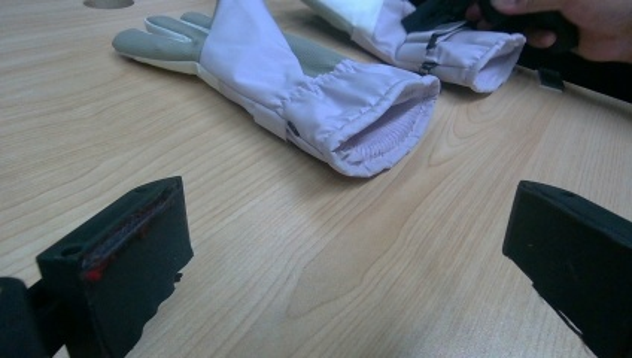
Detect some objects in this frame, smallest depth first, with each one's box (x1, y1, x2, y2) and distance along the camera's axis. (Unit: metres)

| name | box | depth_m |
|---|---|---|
| white glove | [113, 0, 440, 178] | 0.172 |
| white glove | [303, 0, 525, 92] | 0.254 |

